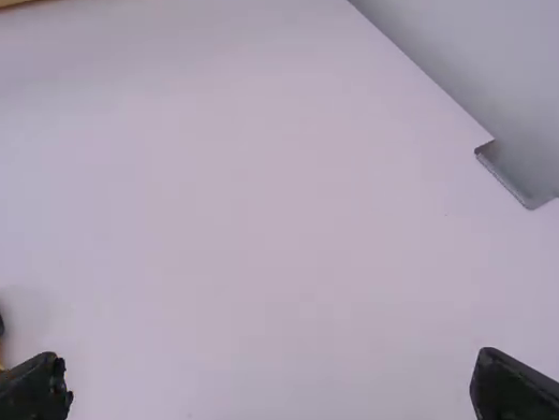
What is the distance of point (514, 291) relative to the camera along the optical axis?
28.1cm

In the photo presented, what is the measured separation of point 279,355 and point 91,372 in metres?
0.10

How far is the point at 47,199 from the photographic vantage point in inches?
11.08

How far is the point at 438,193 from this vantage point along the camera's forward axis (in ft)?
1.05

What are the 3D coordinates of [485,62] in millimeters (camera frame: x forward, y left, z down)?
(368, -177, -126)

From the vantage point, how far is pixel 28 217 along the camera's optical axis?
272 millimetres

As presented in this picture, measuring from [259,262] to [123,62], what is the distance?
0.728 feet

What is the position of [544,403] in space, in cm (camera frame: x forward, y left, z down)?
(7.1, -4.5, 3.2)

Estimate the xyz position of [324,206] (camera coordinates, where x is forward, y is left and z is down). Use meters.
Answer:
(0.302, -0.032, -0.002)

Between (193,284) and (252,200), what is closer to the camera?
(193,284)

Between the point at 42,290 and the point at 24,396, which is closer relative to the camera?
the point at 24,396

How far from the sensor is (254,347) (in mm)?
242

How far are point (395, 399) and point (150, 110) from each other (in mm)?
271

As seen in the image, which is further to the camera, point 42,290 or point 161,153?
point 161,153

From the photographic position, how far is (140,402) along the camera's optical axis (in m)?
0.22

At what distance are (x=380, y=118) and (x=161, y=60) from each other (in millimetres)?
197

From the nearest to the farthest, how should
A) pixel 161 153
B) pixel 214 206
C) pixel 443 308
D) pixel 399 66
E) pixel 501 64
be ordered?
pixel 443 308 < pixel 214 206 < pixel 161 153 < pixel 501 64 < pixel 399 66

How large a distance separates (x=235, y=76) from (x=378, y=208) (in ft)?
0.56

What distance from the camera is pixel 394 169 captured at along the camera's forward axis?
328 mm

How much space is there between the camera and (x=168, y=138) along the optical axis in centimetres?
32.2

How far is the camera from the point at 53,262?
0.844 feet

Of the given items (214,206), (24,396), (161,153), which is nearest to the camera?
(24,396)

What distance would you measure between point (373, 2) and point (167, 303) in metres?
0.38
